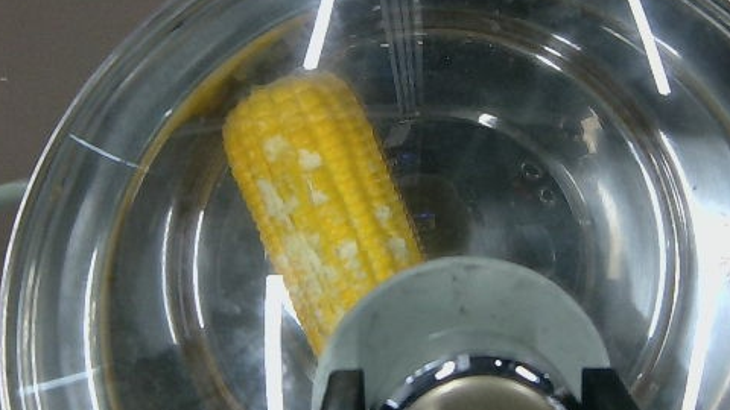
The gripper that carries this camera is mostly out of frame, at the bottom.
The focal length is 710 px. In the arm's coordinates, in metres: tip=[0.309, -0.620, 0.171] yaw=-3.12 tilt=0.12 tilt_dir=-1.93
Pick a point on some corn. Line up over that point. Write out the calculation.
Corn: at (320, 195)
Going straight down, the gripper lands at: (471, 407)
Error right in the picture: about -0.040 m
Error up in the picture: about 0.046 m
Picture right, in the arm's axes = (cos(yaw), sin(yaw)) = (cos(-3.12), sin(-3.12)) = (-1.000, -0.022)
Picture up, in the arm's axes = (-sin(yaw), cos(yaw)) = (0.022, -1.000)
Move = error right * picture right + error up * picture up = -0.040 * (-1.000, -0.022) + 0.046 * (0.022, -1.000) = (0.041, -0.045) m
Goal = tip + move = (0.309, -0.620) + (0.041, -0.045) = (0.350, -0.665) m
Length of the move = sqrt(0.041^2 + (-0.045)^2) = 0.061 m
Lined up before moving (within 0.02 m)? 0.061 >= 0.02, so no
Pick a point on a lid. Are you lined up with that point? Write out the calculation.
Lid: at (590, 122)
Going straight down, the gripper lands at: (471, 407)
Error right in the picture: about 0.058 m
Error up in the picture: about 0.068 m
Picture right, in the arm's axes = (cos(yaw), sin(yaw)) = (cos(-3.12), sin(-3.12)) = (-1.000, -0.022)
Picture up, in the arm's axes = (-sin(yaw), cos(yaw)) = (0.022, -1.000)
Move = error right * picture right + error up * picture up = 0.058 * (-1.000, -0.022) + 0.068 * (0.022, -1.000) = (-0.057, -0.069) m
Goal = tip + move = (0.309, -0.620) + (-0.057, -0.069) = (0.252, -0.689) m
Length of the move = sqrt((-0.057)^2 + (-0.069)^2) = 0.089 m
Lined up (within 0.02 m)? 0.089 >= 0.02, so no
